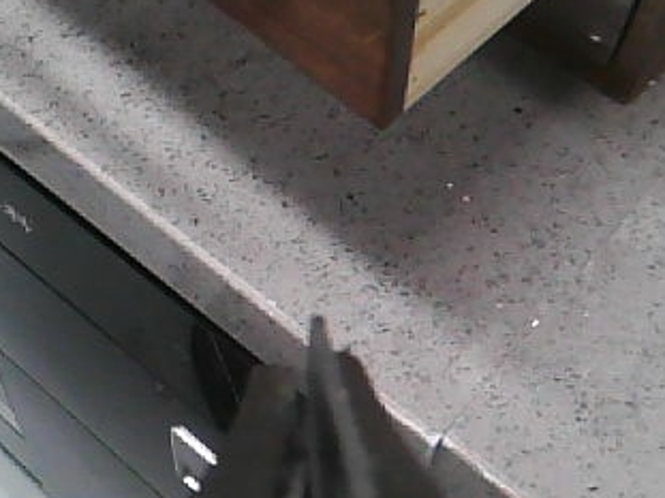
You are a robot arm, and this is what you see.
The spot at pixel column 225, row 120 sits 0.422 m from the camera.
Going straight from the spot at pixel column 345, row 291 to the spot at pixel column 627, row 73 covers 0.150 m.
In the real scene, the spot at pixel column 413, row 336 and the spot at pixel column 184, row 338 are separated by 0.175 m, point to point.
